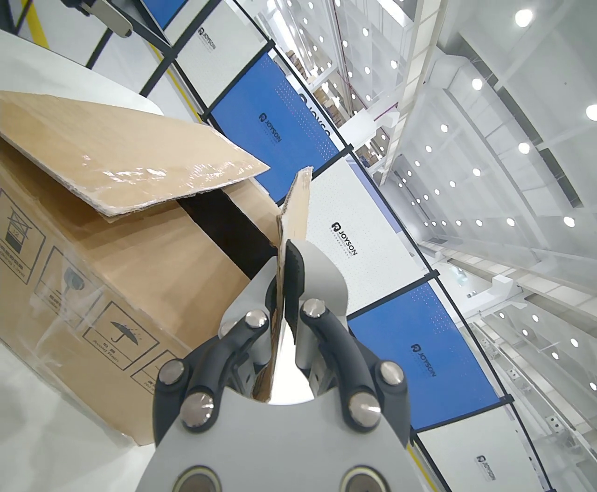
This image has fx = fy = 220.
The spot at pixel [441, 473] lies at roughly 234 cm from the camera.
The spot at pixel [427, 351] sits 229 cm from the camera.
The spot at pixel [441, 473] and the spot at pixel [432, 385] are 108 cm apart.
